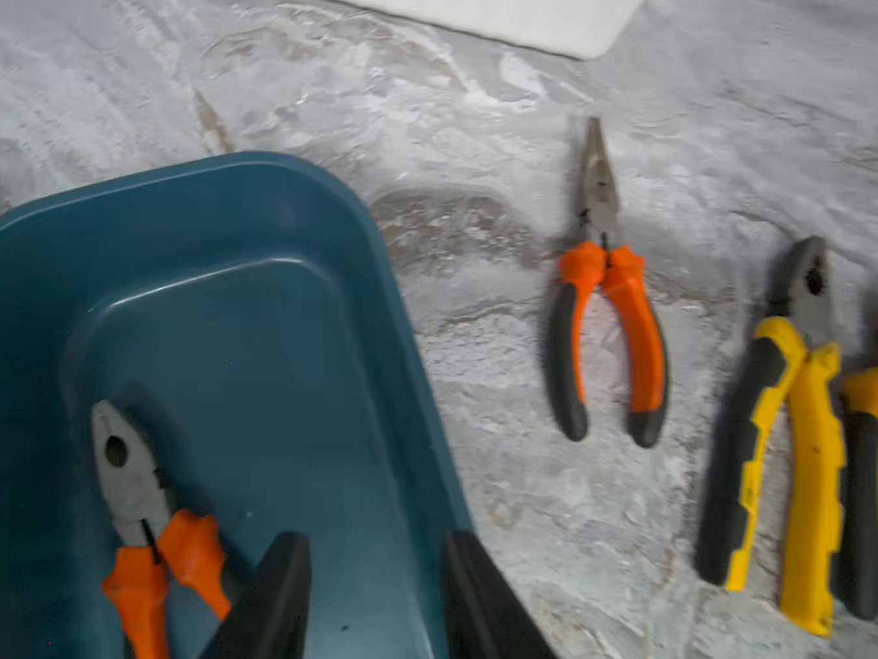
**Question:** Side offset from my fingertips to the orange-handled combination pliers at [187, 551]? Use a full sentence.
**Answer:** The side offset from the fingertips to the orange-handled combination pliers at [187, 551] works out to 76 millimeters to the left.

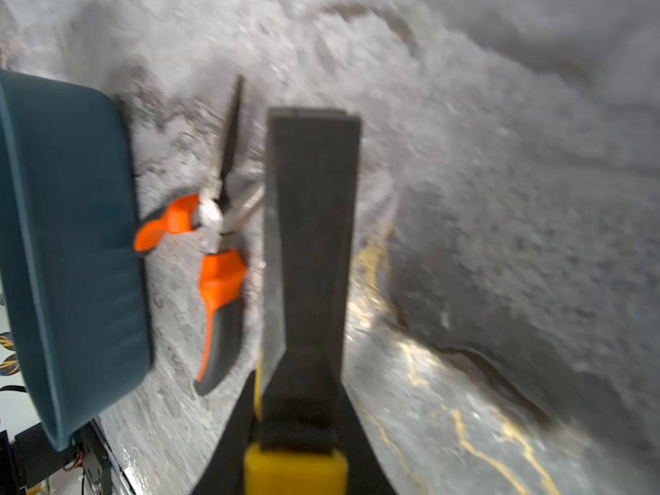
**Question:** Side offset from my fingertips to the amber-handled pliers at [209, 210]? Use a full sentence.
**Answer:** The side offset from the fingertips to the amber-handled pliers at [209, 210] works out to 41 millimeters to the left.

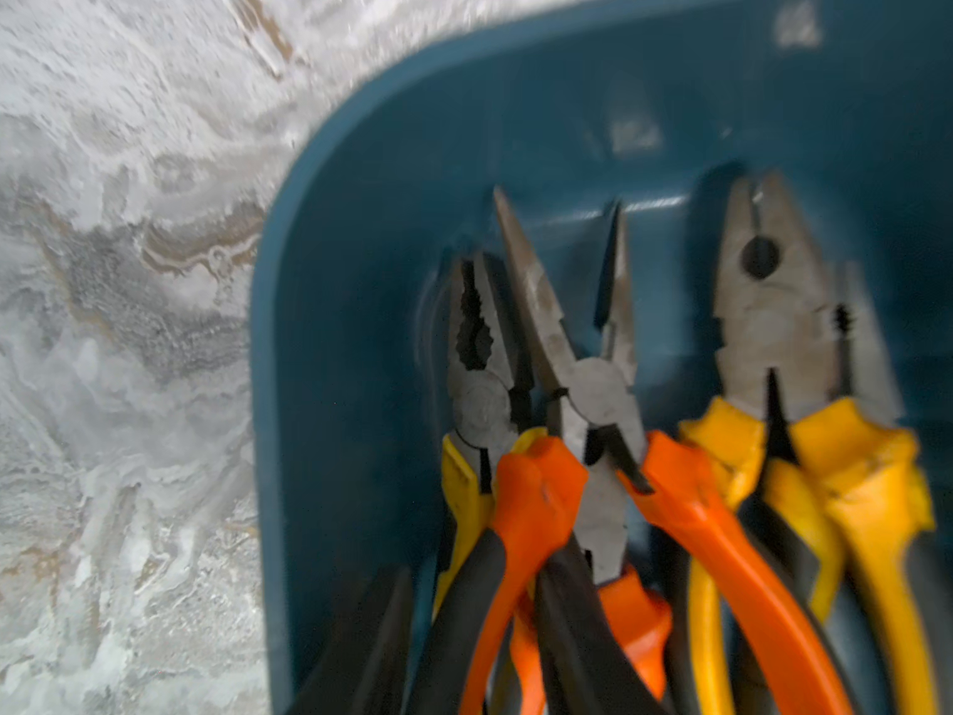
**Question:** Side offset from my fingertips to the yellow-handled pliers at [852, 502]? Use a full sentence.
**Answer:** The side offset from the fingertips to the yellow-handled pliers at [852, 502] works out to 88 millimeters to the right.

